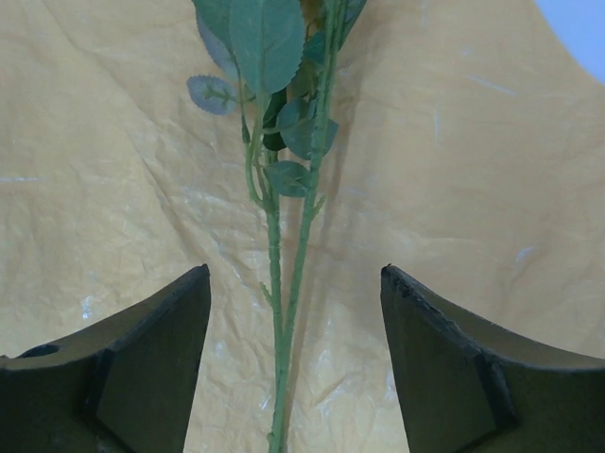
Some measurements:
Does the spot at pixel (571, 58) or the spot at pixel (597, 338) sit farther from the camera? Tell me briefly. Looks like the spot at pixel (571, 58).
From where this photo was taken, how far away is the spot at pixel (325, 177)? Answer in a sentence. I'd say 0.234 meters.
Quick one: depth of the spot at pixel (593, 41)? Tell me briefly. 0.250 meters from the camera.
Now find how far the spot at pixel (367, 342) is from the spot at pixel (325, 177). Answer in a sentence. My estimate is 0.094 meters.
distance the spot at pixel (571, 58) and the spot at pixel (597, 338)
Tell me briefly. Best guess: 0.164 meters.
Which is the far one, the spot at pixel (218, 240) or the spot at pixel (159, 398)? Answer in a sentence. My answer is the spot at pixel (218, 240).
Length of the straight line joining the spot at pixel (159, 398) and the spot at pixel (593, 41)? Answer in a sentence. The distance is about 0.304 meters.
